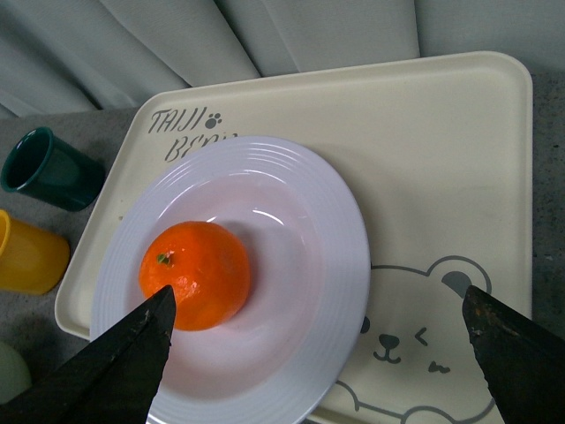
the depth at the surface at x=50, y=239?
14.6 inches
the depth at the surface at x=516, y=53?
9.8 inches
the depth at the surface at x=254, y=381?
8.5 inches
the depth at the surface at x=289, y=276?
10.0 inches
the depth at the surface at x=342, y=122?
11.5 inches
the depth at the surface at x=115, y=410?
2.8 inches
Range to the surface at x=192, y=97?
15.2 inches
In three-dimensional space, how far apart are the surface at x=289, y=276 and the surface at x=192, y=97?
9.6 inches
